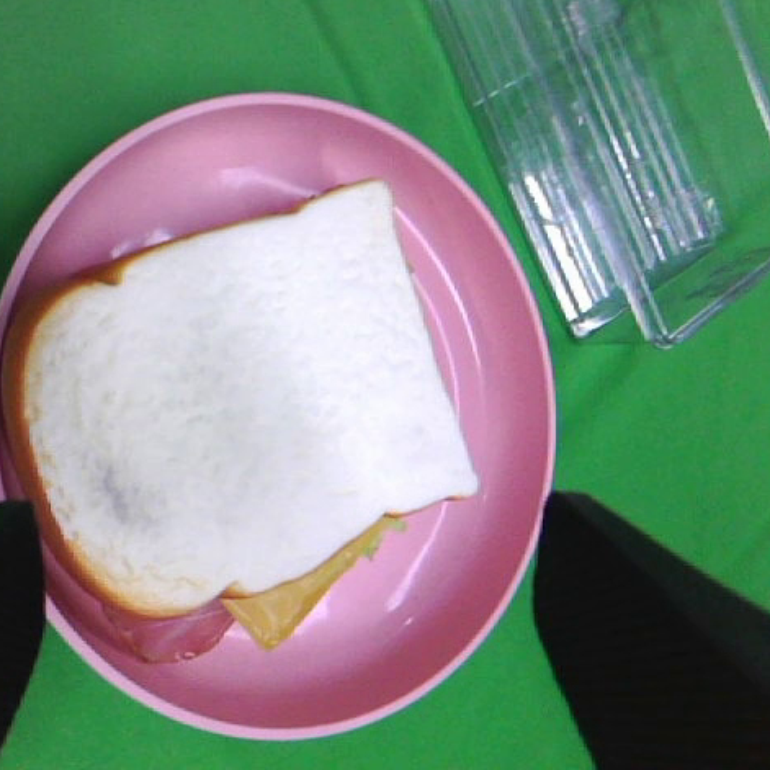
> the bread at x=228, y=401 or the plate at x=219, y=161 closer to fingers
The bread
